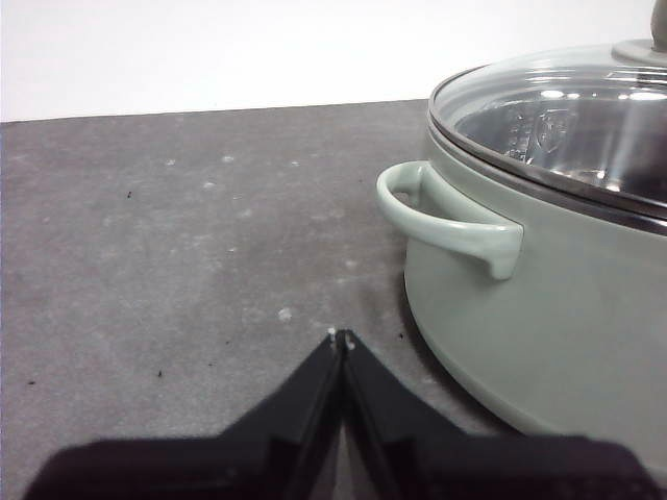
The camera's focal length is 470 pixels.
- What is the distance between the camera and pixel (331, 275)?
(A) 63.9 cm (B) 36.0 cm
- (B)
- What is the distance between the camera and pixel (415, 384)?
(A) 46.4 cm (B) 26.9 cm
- (B)
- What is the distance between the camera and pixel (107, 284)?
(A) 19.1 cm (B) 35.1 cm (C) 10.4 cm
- (B)
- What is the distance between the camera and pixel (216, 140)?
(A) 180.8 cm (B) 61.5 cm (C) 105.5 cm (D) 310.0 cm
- (B)
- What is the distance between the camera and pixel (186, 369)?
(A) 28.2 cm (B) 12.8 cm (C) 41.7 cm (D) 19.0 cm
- (A)
